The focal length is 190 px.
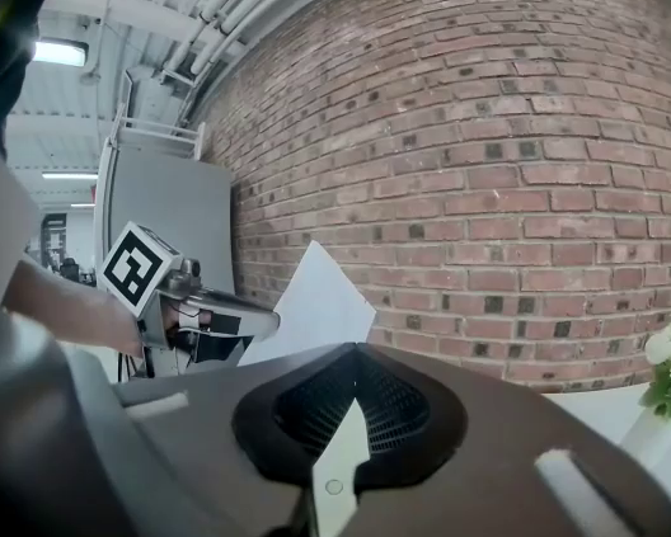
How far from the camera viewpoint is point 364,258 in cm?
53.0

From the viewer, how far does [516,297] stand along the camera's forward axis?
31.7cm

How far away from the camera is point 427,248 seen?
1.390 feet

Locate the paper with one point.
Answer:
(324,297)

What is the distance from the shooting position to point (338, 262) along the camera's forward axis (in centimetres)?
58.4

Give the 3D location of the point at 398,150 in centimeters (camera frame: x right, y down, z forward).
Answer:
(15.7, -30.6, 42.5)

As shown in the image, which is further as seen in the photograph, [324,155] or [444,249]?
[324,155]

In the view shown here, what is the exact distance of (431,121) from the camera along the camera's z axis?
0.36 metres

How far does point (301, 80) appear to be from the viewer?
0.58 meters

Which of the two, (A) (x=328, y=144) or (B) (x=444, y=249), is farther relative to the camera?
(A) (x=328, y=144)

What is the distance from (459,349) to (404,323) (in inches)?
6.24

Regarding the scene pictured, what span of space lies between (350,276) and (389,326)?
0.18 metres

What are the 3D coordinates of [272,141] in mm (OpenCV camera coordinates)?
(-279, -529, 707)

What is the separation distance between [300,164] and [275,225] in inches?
10.01

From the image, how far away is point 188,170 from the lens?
64.0 cm

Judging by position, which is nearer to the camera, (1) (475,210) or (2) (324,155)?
(1) (475,210)

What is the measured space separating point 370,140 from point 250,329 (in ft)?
1.75

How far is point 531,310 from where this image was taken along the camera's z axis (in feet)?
0.97
